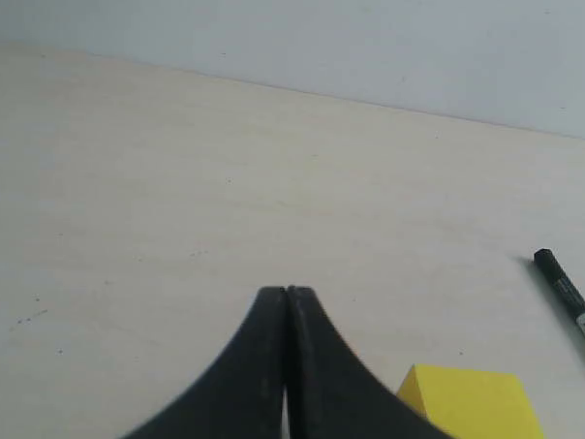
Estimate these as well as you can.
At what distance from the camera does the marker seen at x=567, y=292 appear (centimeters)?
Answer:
41.0 cm
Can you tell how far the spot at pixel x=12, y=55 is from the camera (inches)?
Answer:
22.4 in
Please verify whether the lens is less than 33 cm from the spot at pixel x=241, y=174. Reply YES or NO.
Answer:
NO
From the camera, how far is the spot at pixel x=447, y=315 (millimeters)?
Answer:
374 mm
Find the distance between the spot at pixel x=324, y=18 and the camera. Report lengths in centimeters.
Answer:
58.6 cm
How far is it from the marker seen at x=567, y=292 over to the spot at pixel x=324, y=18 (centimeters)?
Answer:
40.4 cm
